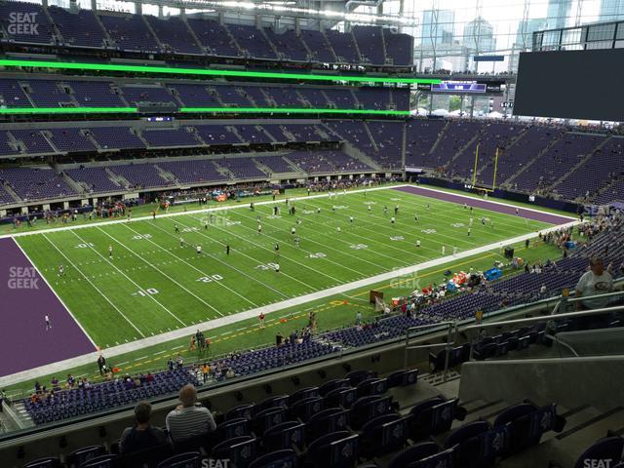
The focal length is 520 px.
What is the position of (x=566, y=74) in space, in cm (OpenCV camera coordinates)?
(1176, -736, 2405)

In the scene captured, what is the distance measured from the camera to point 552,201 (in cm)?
5228

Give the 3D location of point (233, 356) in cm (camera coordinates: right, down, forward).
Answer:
(-312, 486, 2072)

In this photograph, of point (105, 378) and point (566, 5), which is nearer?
point (105, 378)

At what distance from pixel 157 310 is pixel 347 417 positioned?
21.1m

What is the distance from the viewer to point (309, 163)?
65.8m

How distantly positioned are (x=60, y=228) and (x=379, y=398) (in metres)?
39.6

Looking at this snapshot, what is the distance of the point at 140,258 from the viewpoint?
3422 cm

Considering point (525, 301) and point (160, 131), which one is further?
point (160, 131)

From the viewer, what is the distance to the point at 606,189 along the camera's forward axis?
5166cm

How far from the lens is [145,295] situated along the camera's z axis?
2831 centimetres

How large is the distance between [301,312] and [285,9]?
2186 inches

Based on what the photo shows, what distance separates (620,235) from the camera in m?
32.6

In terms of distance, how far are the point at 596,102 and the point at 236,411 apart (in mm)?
22173

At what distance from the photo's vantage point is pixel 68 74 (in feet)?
194

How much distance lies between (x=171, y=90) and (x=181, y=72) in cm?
267

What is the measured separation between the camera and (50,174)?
163 ft

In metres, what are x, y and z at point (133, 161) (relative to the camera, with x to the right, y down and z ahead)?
(-19.38, -7.87, 56.44)

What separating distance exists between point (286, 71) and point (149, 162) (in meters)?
26.7

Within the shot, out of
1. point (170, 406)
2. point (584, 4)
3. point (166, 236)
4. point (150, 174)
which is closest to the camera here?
point (170, 406)

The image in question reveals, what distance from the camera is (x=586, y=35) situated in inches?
1071

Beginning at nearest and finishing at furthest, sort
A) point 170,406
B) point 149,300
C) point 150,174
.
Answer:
1. point 170,406
2. point 149,300
3. point 150,174

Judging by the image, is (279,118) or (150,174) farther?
(279,118)
